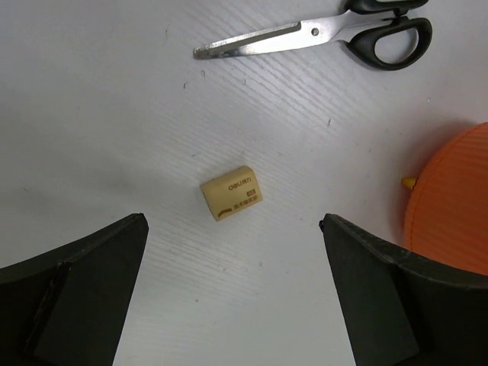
Query: What gripper opening do I need for the tan eraser at pixel (232, 192)?
Result: 3.3 centimeters
Query: how far the tan eraser at pixel (232, 192) from the scissors at pixel (303, 33)
Result: 10.1 centimeters
Query: Need depth of the tan eraser at pixel (232, 192) from the camera.
Result: 17.8 centimeters
Query: Tell me the distance from the camera to the scissors at pixel (303, 33).
Result: 17.2 centimeters
